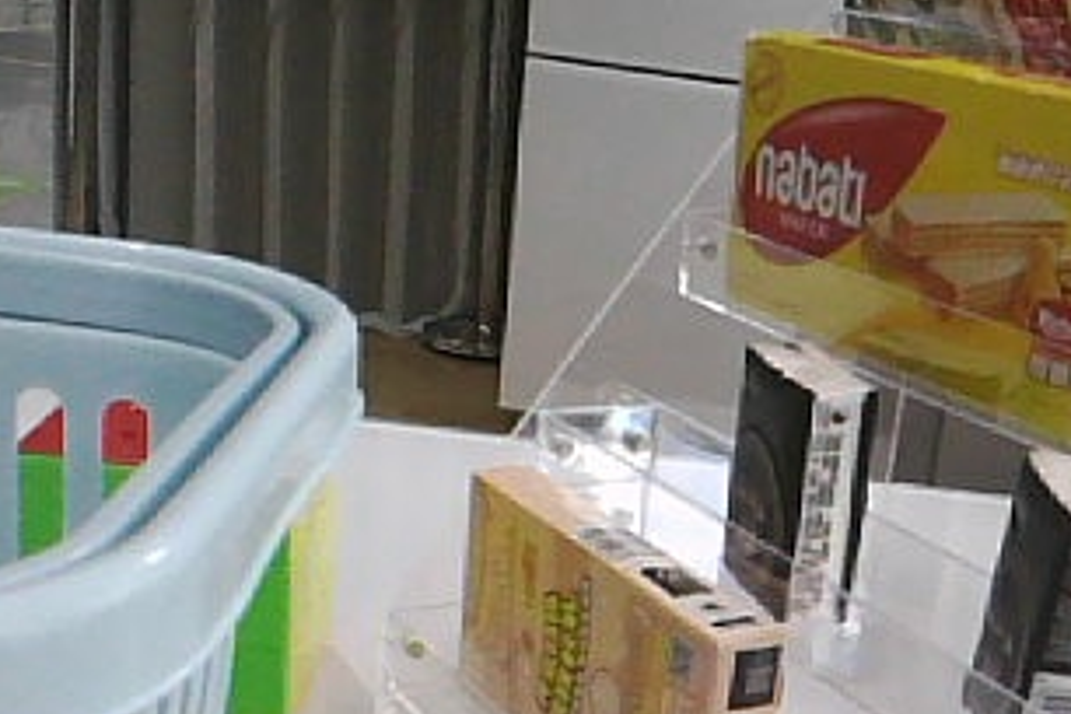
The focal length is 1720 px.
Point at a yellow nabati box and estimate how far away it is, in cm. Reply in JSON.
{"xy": [1048, 246], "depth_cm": 47.3}
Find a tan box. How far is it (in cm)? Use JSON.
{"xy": [642, 673], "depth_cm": 50.4}
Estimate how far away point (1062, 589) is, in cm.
41.1
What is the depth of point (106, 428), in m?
0.387
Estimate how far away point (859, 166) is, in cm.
53.6
